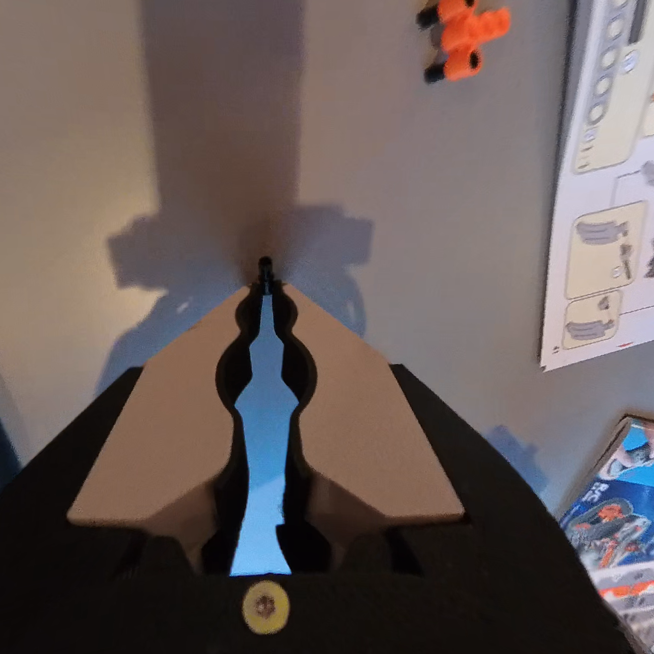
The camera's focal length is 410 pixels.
Operator: Along the viewing direction, how far away is the point at 293,457? No need to be exact.
Robot: 7 cm.
Operator: How much distance separates the camera from the point at 216,115? No need to be exact.
Robot: 13 cm.
Operator: distance from camera to the point at 369,38? No need to be exact.
Robot: 13 cm.
Operator: Determine whether the point at 118,462 is positioned at a distance of less than 20 cm from the camera. (yes/no)
Robot: Yes.
Operator: Measure the point at 268,373 to the point at 293,457, straight line. No need to be exact.
Robot: 10 cm.
Operator: please estimate depth for the point at 301,226
No need to be exact.
Robot: 15 cm.
Operator: In this picture, how far from the camera is the point at 268,373? No need to be exact.
Robot: 17 cm.
Operator: Tell me the distance from the viewpoint to the point at 577,72. No need to be exact.
Robot: 15 cm.
